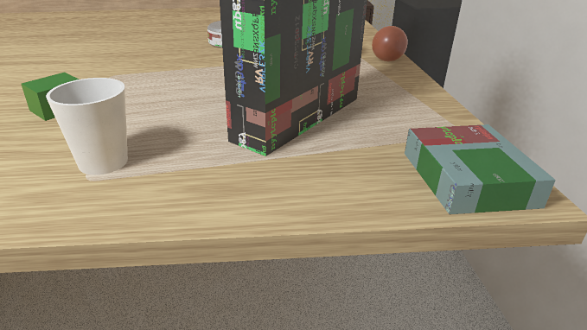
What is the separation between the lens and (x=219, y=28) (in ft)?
2.59

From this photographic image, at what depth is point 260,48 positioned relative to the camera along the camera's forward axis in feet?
1.33

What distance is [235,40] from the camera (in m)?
0.42

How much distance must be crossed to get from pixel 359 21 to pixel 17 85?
509 mm

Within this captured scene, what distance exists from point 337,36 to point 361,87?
0.15 metres

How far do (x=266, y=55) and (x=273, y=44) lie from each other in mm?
13

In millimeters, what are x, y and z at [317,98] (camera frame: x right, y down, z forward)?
(28, -78, 512)

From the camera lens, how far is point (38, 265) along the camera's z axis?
1.128 feet

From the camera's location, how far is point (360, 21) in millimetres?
537

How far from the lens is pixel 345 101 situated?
573 mm

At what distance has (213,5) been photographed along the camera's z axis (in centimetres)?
111.9

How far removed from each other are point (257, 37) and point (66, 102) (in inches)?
7.97

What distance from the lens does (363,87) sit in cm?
64.0

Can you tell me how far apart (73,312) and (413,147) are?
96.7cm

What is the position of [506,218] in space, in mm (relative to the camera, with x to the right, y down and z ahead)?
(179, 45, 383)

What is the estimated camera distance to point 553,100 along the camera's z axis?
89.2cm

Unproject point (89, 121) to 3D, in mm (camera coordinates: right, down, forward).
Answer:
(-187, -40, 385)

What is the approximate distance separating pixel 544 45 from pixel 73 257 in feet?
3.09
